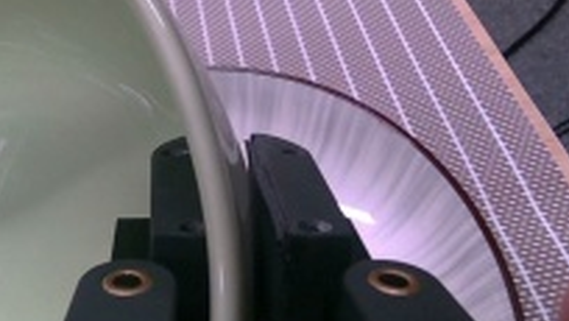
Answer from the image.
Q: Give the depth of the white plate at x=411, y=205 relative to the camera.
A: Maybe 7.2 inches.
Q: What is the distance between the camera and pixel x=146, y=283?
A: Roughly 2.8 inches from the viewpoint.
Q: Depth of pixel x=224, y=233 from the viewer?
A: Approximately 3.0 inches.
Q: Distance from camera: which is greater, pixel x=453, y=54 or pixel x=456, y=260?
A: It would be pixel x=453, y=54.
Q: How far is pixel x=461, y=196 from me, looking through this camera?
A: Around 6.7 inches.
